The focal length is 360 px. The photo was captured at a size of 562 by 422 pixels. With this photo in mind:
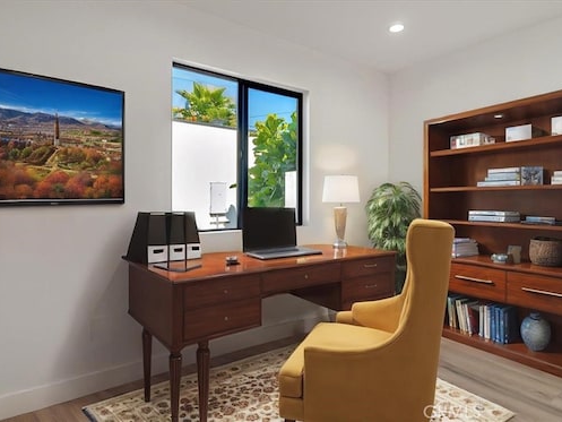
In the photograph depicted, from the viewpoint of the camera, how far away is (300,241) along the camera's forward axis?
331cm

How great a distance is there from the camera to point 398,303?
193 cm

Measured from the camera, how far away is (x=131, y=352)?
2.43 metres

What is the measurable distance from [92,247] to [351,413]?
1767mm

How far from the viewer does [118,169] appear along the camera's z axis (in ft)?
7.73

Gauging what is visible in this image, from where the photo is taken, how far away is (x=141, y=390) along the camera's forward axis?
7.47 feet

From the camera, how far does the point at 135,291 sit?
223 cm

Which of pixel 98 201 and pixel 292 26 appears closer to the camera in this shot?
pixel 98 201

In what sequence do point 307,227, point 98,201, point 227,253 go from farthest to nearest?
point 307,227 > point 227,253 > point 98,201

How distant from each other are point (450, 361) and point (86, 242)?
2.67m

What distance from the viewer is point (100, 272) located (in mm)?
2308

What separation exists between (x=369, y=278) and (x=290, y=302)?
33.4 inches

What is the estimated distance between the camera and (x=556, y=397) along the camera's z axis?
7.12ft

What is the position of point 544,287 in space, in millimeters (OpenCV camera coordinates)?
(1839, 536, 2509)

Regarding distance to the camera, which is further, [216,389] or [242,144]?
[242,144]

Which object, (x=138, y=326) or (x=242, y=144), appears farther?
(x=242, y=144)

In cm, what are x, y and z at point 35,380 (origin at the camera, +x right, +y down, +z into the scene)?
(-140, 97, 210)

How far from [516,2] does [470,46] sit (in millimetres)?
738

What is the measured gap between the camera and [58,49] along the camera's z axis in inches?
84.8

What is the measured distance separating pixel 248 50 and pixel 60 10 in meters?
1.32

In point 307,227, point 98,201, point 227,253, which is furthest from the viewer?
point 307,227

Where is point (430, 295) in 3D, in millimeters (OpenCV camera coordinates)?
(598, 339, 1445)

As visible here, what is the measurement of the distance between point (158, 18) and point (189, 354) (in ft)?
7.78
